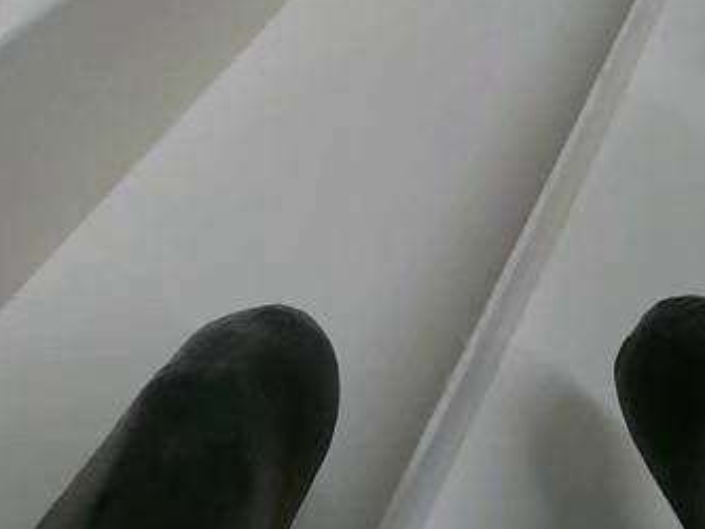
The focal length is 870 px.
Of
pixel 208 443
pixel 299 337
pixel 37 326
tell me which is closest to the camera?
pixel 208 443

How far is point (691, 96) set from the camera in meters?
0.166

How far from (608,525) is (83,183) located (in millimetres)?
107

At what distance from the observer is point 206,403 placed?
0.074 meters

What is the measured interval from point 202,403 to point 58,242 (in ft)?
0.298

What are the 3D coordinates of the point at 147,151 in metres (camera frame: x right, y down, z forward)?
(-0.039, -0.022, 0.169)

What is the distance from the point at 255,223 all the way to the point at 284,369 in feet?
0.252

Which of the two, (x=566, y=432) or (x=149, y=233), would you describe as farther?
(x=149, y=233)

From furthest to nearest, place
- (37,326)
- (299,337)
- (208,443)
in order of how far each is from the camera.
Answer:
1. (37,326)
2. (299,337)
3. (208,443)

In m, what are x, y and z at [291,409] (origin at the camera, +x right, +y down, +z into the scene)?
(-0.006, 0.014, 0.085)

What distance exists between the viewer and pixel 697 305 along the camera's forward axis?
91 millimetres

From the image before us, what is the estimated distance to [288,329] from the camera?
3.70 inches

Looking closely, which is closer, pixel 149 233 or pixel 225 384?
pixel 225 384

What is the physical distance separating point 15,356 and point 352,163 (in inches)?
2.72

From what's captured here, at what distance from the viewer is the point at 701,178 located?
155 millimetres

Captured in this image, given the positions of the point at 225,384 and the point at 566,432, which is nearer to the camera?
the point at 225,384

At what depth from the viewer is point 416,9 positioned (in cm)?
19.0

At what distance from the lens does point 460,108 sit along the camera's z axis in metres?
0.172

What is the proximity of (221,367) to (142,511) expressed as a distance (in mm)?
21

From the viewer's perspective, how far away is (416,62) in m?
0.181

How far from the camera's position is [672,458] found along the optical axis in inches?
3.45

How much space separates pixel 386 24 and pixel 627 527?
121 millimetres

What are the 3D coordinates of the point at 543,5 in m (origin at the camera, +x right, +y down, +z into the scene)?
(0.042, -0.057, 0.188)
